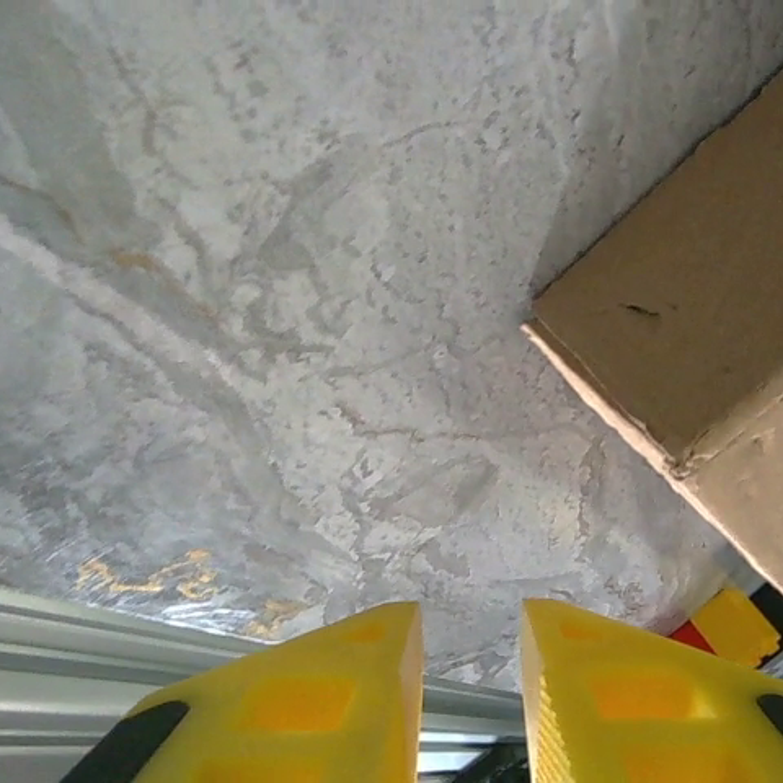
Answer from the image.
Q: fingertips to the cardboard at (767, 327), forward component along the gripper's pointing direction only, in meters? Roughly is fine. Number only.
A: 0.04
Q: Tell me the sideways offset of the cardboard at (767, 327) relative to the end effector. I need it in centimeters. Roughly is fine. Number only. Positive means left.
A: -5
